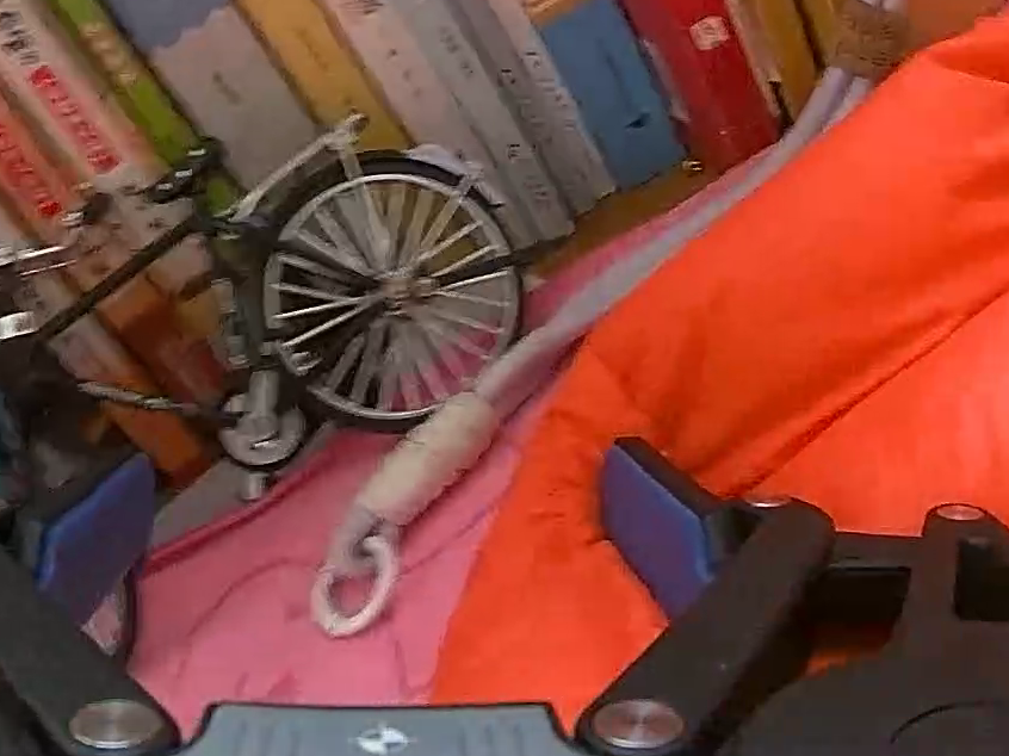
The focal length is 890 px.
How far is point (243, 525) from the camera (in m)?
0.207
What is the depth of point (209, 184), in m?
0.228
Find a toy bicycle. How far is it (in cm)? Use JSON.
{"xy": [366, 280], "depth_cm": 21.8}
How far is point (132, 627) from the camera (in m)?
0.194
